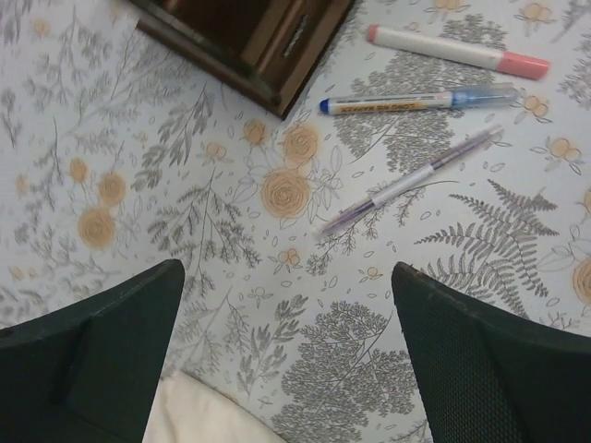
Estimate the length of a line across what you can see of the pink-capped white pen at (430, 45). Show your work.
Real span ≈ 12.4 cm
Opposite edges: (367, 32), (547, 71)
Span in the image = √((547 - 367)² + (71 - 32)²) = 184 px
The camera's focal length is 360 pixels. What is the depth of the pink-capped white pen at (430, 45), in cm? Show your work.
Depth = focal length · real span / span in the image = 360 · 12.4 / 184 = 24.3 cm
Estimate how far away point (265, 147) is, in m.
0.292
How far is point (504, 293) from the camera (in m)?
0.266
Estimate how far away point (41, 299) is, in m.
0.357
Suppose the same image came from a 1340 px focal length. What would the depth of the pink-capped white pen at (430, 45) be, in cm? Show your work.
Depth = focal length · real span / span in the image = 1340 · 12.4 / 184 = 90.3 cm
